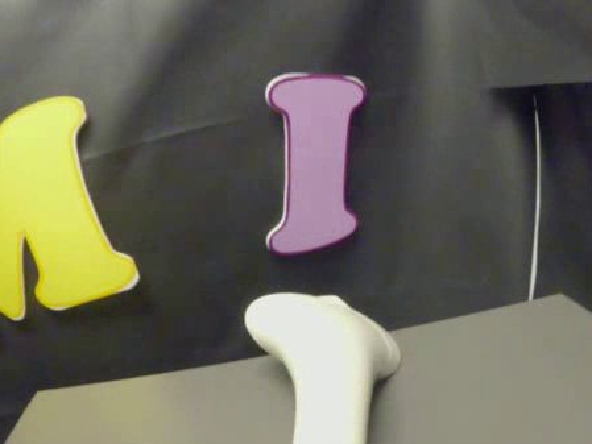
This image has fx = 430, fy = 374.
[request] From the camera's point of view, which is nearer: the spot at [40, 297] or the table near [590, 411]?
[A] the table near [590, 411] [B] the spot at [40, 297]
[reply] A
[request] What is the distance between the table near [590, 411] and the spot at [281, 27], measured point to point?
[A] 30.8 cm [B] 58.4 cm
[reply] B
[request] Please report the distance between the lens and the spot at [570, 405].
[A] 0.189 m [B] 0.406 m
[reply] A
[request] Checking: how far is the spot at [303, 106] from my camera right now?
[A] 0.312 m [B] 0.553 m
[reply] B
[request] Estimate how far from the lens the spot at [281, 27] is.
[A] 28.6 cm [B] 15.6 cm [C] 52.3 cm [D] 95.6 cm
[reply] C
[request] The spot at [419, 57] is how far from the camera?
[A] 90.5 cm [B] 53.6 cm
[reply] B
